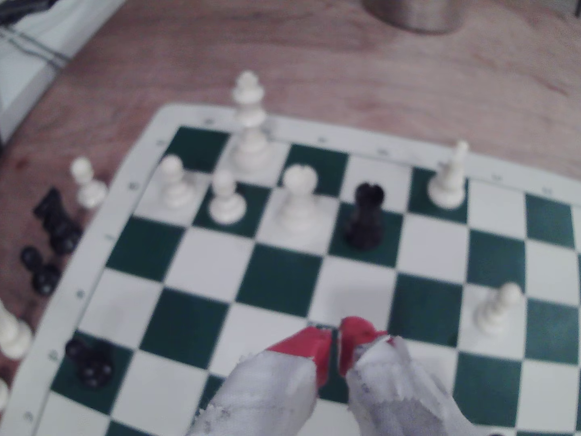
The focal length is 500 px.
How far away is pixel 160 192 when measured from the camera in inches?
11.13

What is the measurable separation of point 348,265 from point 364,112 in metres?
0.121

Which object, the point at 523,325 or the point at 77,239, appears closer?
the point at 523,325

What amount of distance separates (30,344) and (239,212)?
0.137 m

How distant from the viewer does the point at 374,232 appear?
0.821 feet

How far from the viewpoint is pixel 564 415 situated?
7.68 inches

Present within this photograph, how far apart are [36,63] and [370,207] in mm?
348

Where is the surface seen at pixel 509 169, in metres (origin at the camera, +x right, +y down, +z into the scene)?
(0.142, -0.032, 0.296)

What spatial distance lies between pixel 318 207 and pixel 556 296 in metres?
0.146

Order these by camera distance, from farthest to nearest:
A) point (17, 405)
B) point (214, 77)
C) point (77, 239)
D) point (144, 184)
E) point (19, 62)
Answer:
point (19, 62) → point (214, 77) → point (144, 184) → point (77, 239) → point (17, 405)

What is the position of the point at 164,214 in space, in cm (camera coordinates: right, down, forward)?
(-7.1, -0.2, 27.3)

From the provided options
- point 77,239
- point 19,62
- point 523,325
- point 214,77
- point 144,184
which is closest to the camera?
point 523,325

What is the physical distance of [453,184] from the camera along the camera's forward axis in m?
0.265

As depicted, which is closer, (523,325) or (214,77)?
(523,325)

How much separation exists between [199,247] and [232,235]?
19 mm

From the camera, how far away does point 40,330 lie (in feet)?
0.741

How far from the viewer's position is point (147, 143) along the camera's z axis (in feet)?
1.007

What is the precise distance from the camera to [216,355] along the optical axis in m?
0.222

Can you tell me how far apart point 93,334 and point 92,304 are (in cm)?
1.8

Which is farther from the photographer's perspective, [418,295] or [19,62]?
[19,62]

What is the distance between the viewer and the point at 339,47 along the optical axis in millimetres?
372

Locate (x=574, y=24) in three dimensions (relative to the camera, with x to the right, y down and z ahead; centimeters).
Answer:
(32.7, -22.6, 43.8)

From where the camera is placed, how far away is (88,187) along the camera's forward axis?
0.273 m
